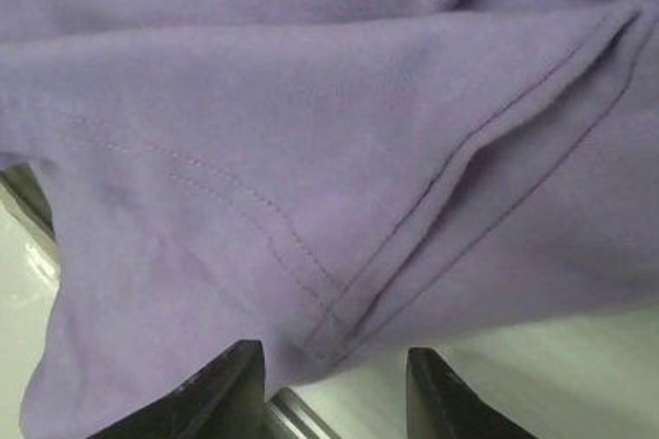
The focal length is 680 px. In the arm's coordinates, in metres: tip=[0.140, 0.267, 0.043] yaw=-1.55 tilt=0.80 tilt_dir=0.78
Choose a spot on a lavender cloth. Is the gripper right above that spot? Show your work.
Lavender cloth: pixel (338, 113)
Spot straight below the gripper: (364, 345)
Error right in the picture ≈ -0.002 m
Error up in the picture ≈ 0.053 m
Picture right, in the arm's axes = (cos(yaw), sin(yaw)) = (cos(-1.55), sin(-1.55)) = (0.021, -1.000)
Picture up, in the arm's axes = (-sin(yaw), cos(yaw)) = (1.000, 0.021)
Move = error right × picture right + error up × picture up = -0.002 × (0.021, -1.000) + 0.053 × (1.000, 0.021) = (0.053, 0.003) m
New position = tip + move = (0.140, 0.267) + (0.053, 0.003) = (0.193, 0.270) m
Length of the move = √(0.053² + 0.003²) = 0.053 m
Lined up (within 0.02 m)? 0.053 ≥ 0.02, so no
